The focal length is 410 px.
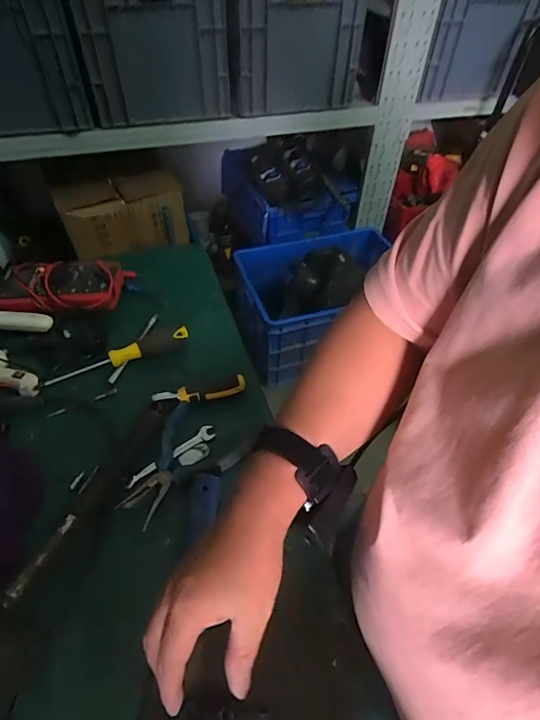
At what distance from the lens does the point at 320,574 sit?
390 millimetres

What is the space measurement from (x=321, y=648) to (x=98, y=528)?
0.792ft

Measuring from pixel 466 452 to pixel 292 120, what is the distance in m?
1.642

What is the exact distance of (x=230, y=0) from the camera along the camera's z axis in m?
0.927

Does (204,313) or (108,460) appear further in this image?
(204,313)

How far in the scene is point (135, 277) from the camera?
729 millimetres

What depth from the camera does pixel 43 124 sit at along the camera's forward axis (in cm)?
127.8

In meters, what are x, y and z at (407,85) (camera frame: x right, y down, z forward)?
(0.469, -0.937, 1.396)

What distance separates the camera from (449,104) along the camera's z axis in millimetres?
1520

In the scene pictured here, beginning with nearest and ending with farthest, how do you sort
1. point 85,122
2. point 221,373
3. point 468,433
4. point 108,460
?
point 468,433 → point 108,460 → point 221,373 → point 85,122

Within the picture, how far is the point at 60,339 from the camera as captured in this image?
597 millimetres

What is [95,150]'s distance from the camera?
1391 millimetres

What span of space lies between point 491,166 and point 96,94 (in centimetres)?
125.4

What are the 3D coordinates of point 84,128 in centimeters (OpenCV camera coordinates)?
(-61.2, -76.6, 135.1)

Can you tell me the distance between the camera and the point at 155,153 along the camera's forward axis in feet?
4.673

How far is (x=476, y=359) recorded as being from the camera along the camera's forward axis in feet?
0.772

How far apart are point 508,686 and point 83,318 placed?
2.015ft

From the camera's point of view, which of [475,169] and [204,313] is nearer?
[475,169]

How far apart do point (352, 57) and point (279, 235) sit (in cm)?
66.7

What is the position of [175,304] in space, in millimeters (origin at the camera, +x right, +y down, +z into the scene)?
(-153, -90, 665)

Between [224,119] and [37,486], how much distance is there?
1367 mm

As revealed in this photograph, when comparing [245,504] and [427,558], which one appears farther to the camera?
[245,504]

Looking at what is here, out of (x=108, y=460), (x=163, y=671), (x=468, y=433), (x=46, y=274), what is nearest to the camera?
(x=468, y=433)
